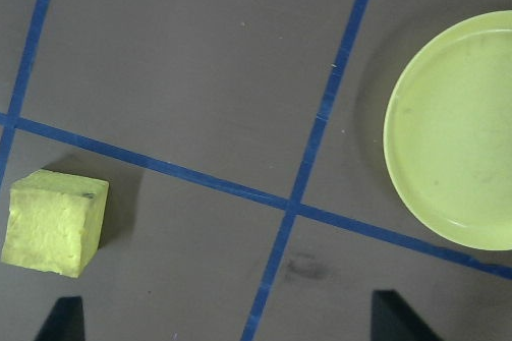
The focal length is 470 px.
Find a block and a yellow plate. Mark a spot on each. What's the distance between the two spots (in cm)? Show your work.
Block: at (56, 209), depth: about 34.1 cm
Yellow plate: at (447, 130), depth: about 37.8 cm
Difference across the image: about 30.9 cm
Depth difference = 37.8 - 34.1 = 3.7 cm
Total distance = sqrt(difference across the image^2 + depth difference^2) = sqrt(30.9^2 + 3.7^2) = 31.1 cm
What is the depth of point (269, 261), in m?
0.40
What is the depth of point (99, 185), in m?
0.38
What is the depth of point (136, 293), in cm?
40.9
